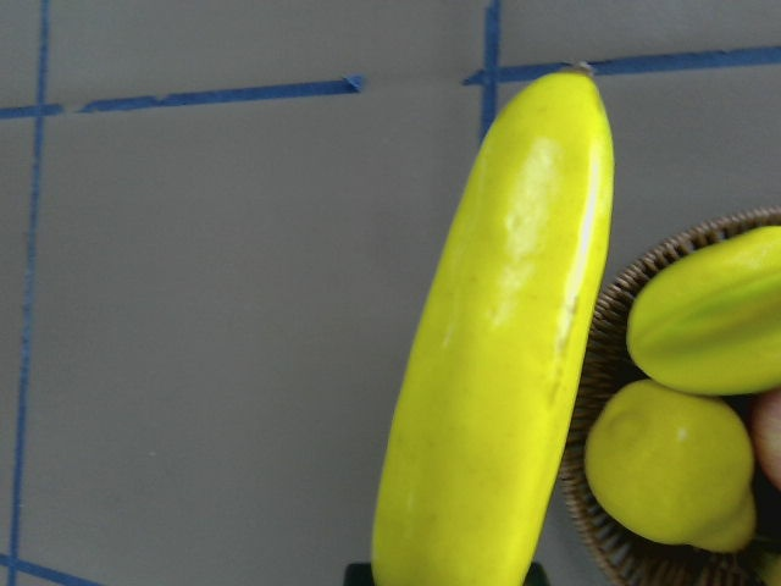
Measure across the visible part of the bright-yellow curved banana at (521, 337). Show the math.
True size ≈ 3.6 cm
Endpoints: (422, 314), (582, 352)
Apparent size = √((582 - 422)² + (352 - 314)²) = 164 px
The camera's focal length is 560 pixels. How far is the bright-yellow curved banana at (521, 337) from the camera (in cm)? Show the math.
Distance from the camera = focal length · true size / apparent size = 560 · 3.6 / 164 = 12.3 cm
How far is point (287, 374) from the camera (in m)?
0.410
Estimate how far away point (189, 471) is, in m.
0.437
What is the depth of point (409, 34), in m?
0.386
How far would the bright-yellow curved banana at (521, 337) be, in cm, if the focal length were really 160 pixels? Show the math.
Distance from the camera = focal length · true size / apparent size = 160 · 3.6 / 164 = 3.5 cm
